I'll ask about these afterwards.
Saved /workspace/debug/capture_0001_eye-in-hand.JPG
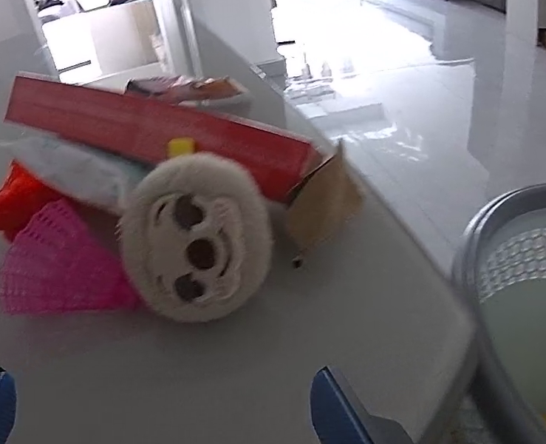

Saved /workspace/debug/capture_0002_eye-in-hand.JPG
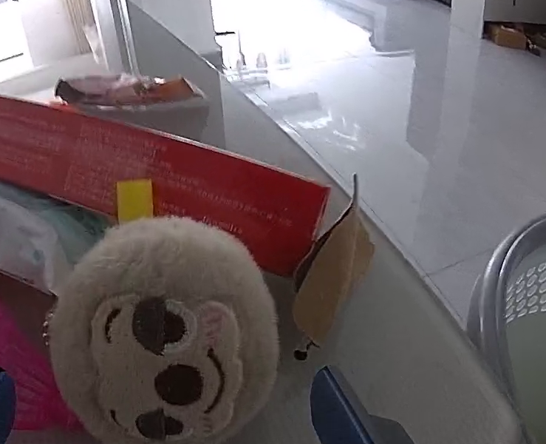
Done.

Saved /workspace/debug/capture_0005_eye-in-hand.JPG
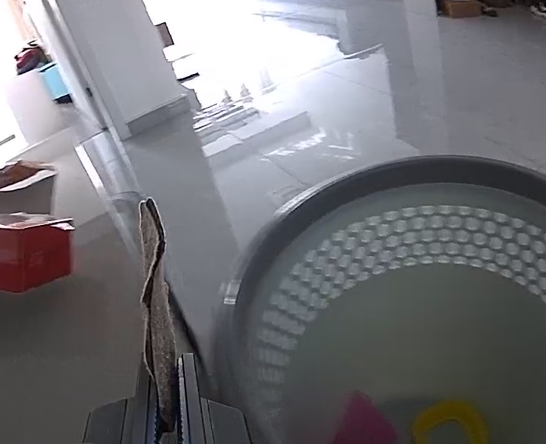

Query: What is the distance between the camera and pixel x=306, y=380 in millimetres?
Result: 339
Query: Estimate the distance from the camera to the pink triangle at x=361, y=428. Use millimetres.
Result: 408
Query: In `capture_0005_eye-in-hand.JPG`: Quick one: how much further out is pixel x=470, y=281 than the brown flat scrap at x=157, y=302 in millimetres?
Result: 235
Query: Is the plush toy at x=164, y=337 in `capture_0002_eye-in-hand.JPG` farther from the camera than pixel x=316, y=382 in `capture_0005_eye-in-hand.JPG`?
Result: Nope.
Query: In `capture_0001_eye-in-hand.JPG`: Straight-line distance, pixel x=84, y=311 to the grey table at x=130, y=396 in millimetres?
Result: 65
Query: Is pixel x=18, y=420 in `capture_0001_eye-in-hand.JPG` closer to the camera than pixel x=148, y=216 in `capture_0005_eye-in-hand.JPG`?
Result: Nope.
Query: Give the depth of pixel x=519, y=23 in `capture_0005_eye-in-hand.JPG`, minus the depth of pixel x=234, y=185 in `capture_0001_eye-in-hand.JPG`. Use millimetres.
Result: 2574
